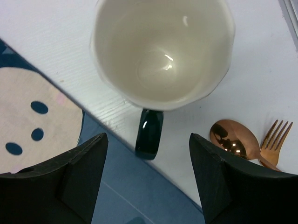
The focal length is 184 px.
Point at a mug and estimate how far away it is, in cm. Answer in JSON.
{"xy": [163, 51], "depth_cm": 19.8}
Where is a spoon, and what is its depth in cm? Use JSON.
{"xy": [233, 139], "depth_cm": 20.8}
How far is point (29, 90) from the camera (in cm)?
21.1
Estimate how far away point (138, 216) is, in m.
0.21
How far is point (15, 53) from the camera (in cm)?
21.2
